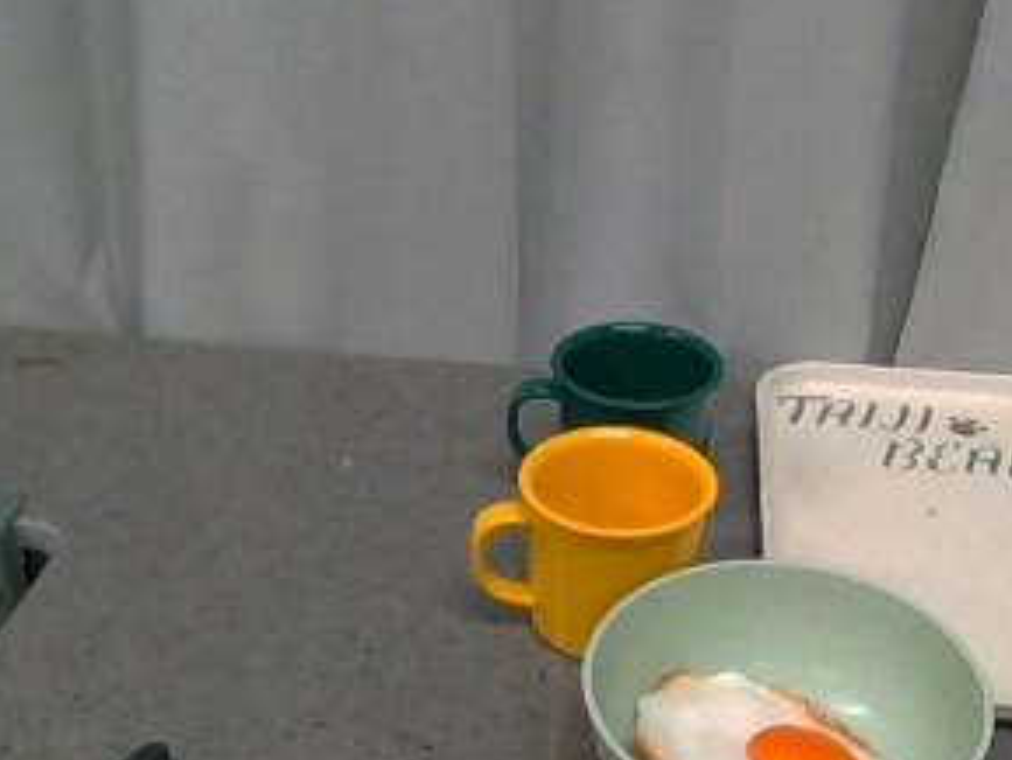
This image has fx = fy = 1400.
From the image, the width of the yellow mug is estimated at 8.9 cm.
